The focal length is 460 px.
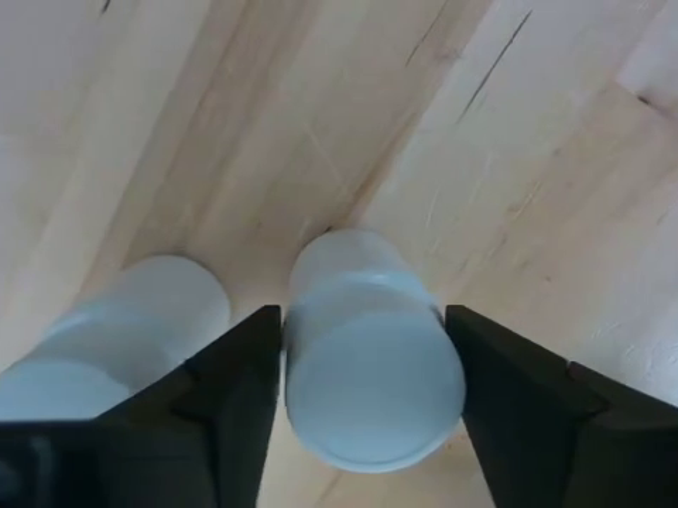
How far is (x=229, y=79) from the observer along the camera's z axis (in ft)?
0.453

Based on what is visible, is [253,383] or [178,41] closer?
[253,383]

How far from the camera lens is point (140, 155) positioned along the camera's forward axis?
142mm

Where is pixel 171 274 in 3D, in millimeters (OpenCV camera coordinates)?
(-50, 6, 136)

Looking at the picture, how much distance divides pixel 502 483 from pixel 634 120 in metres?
0.126

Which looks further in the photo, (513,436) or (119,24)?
(119,24)

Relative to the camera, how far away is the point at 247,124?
142mm

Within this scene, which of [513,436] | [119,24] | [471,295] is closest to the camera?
[513,436]

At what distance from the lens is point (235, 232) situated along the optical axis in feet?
0.490

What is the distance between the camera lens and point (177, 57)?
0.136 m

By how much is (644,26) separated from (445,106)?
2.58 inches

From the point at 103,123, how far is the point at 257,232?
0.058 metres

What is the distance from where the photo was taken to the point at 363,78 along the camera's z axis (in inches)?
5.53

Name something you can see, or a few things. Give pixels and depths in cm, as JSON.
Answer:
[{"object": "upright pill bottle", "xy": [367, 359], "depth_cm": 8.5}]

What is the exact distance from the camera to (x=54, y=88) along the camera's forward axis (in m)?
0.136

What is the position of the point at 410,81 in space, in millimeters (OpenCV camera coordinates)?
(22, -53, 142)

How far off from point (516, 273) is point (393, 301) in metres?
0.085

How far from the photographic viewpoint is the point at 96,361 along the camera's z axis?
0.277 ft
